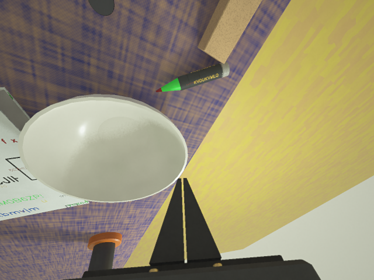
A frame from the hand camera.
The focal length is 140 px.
How far away does the marker at (198, 77) sit from the point where this was shot in centimeters? That's 16.7 cm.
Which is at less depth: the book at (14, 174) or point (55, 27)? Pretty sure it's point (55, 27).
Which is further off, the box at (227, 27) or the bowl at (103, 148)? The bowl.
What's farther from the viewpoint: point (141, 243) or point (112, 113)? The farther one is point (141, 243).
Estimate how far from the lens point (337, 24) is. (Unit: centimeters) I'd say 77.3 cm.
From where this photo was taken, how far away is point (239, 145) in centimeters? Roughly 124.7 cm from the viewpoint.
How much distance separates the camera from point (188, 48) in centimeters? About 16.0 cm.
